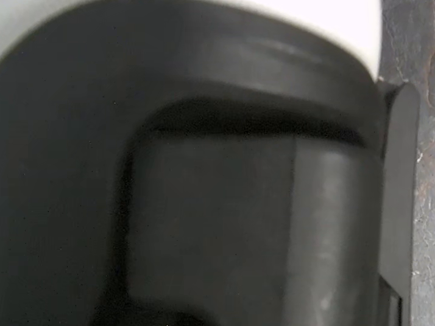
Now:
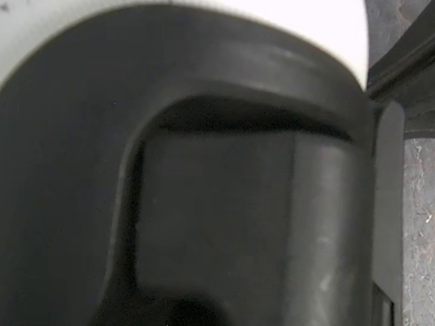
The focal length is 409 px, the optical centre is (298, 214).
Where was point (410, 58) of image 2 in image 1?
moved
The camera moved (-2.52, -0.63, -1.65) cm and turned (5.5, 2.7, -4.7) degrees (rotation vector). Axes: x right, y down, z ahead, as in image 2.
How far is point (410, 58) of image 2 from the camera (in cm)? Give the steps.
In image 1: it moved, so can't triangulate
Estimated depth ≈ 17.0 cm
